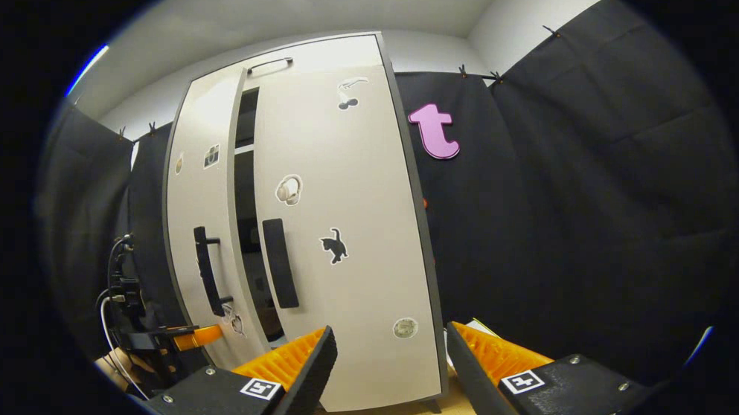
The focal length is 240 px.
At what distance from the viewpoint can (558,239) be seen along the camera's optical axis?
724 mm

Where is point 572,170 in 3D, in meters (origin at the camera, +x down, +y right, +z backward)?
(-0.170, 0.764, -0.641)

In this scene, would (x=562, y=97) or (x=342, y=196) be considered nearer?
(x=342, y=196)

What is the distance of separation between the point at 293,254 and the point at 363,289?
0.130m

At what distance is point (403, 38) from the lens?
5.278 ft

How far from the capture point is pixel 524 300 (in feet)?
2.491

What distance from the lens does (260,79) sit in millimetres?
438

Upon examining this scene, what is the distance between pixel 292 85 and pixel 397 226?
39.5 cm

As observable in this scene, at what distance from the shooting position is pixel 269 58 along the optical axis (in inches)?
18.03

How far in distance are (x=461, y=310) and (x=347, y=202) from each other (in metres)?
0.735

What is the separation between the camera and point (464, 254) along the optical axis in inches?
32.71

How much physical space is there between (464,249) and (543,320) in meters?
0.573

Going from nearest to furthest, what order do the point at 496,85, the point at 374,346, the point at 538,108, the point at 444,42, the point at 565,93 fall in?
the point at 374,346
the point at 565,93
the point at 538,108
the point at 496,85
the point at 444,42

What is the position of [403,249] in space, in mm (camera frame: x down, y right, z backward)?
(76, 54, -368)

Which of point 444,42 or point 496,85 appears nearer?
point 496,85

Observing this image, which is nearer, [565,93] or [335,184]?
[335,184]

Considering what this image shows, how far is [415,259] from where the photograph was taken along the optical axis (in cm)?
36.6

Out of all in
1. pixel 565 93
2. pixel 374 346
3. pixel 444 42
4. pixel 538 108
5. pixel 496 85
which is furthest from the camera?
pixel 444 42

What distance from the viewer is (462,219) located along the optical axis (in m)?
0.854

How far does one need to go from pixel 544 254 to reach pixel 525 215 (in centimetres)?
21.6

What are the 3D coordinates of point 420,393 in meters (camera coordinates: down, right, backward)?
(0.419, 0.094, -0.323)

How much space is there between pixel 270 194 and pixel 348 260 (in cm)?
18.3

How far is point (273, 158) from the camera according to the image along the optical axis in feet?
1.289
